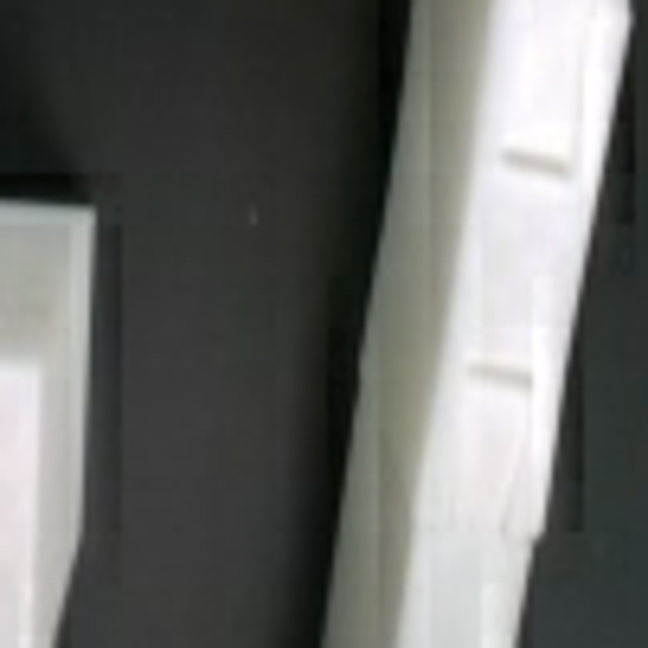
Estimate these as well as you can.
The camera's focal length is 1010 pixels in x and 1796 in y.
As for the spot at pixel column 3, row 490 and the spot at pixel column 41, row 189, the farther away is the spot at pixel column 41, row 189.
The spot at pixel column 247, row 535 sits 196 millimeters from the camera.
In camera coordinates, the spot at pixel column 471, row 375 has a depth of 162 millimeters.
The scene depth at the spot at pixel column 195, row 413 is 187 millimeters.
Going straight from the spot at pixel column 471, row 375 to the spot at pixel column 3, row 490 covers 72 millimeters.
distance from the spot at pixel column 195, row 413 to the spot at pixel column 247, row 535 is roughly 18 millimeters
